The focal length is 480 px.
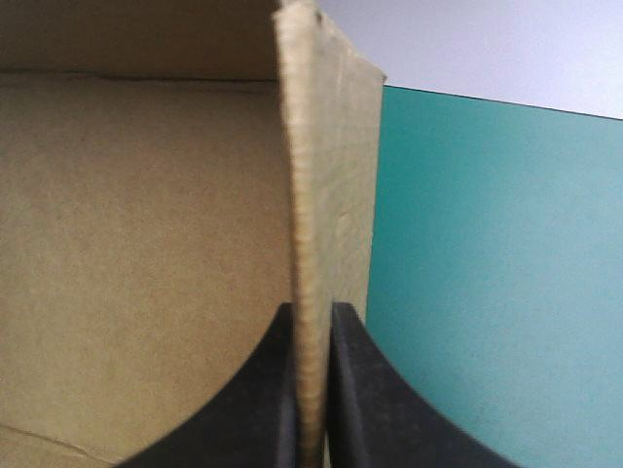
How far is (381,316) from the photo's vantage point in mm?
416

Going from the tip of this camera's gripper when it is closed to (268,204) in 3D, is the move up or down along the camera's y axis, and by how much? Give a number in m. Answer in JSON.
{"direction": "up", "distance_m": 0.035}

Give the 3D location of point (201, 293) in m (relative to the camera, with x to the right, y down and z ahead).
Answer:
(-0.044, 0.033, 0.194)

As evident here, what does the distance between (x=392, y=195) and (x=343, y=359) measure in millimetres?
392

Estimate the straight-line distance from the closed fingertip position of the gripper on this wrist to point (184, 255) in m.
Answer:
0.090

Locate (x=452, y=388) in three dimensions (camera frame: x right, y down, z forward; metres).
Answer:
(0.109, 0.136, 0.371)

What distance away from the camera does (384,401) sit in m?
0.077

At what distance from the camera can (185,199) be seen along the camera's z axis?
192mm

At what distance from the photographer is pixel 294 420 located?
0.246ft

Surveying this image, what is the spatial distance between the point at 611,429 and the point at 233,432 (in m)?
0.358

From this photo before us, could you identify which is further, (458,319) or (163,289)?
(458,319)

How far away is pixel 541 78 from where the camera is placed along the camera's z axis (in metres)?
0.493

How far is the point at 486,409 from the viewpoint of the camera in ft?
1.175

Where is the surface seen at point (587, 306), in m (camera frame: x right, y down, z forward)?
(0.211, 0.073, 0.370)

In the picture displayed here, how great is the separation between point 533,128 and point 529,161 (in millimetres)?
39

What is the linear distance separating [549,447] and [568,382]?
0.047 metres

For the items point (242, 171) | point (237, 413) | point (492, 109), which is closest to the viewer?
point (237, 413)

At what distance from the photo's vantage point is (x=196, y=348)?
0.651ft

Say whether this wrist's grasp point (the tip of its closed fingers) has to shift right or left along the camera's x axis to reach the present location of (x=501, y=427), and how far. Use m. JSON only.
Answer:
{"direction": "right", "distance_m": 0.136}

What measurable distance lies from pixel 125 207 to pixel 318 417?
0.141 m

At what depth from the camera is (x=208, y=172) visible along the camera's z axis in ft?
0.614

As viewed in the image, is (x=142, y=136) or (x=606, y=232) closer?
(x=142, y=136)

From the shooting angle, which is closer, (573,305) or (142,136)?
(142,136)

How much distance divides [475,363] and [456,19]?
0.396 m

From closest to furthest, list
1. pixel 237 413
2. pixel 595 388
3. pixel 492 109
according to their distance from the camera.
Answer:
pixel 237 413 → pixel 595 388 → pixel 492 109

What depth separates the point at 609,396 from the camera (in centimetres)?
33.8

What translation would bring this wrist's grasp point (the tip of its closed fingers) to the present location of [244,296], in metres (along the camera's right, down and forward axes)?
(-0.027, 0.001, 0.067)
